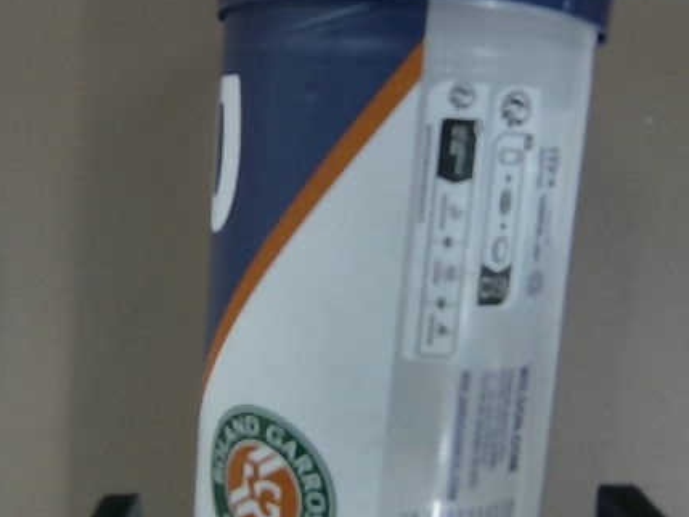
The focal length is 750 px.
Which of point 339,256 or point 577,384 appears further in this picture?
point 577,384

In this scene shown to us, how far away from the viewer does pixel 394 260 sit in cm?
12.3

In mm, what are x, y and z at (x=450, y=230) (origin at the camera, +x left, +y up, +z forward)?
(-17, 5, 123)

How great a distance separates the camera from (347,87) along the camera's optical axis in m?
0.122

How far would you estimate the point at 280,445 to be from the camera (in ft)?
0.433

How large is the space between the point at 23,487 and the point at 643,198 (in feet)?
0.599

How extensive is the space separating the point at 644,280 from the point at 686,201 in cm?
2.4

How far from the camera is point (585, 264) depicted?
8.01 inches

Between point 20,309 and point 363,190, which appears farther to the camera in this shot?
point 20,309

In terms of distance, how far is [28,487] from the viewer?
19.7cm

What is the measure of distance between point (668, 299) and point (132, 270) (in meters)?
0.144

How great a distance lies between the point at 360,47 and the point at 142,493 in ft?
0.456

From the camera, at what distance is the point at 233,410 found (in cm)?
13.7

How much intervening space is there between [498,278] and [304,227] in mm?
34

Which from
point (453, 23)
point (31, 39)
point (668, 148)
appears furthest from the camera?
point (668, 148)

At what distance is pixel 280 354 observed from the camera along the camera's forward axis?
130mm

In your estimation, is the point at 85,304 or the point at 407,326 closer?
the point at 407,326

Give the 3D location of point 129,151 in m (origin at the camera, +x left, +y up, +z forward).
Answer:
(0.055, 0.027, 0.186)

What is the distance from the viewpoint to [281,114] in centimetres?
12.7

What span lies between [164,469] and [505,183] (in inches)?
5.01

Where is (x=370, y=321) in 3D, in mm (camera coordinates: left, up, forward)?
(-4, -11, 125)

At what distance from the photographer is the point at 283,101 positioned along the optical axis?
0.126m

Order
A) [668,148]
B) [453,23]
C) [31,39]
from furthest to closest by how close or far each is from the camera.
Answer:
[668,148], [31,39], [453,23]
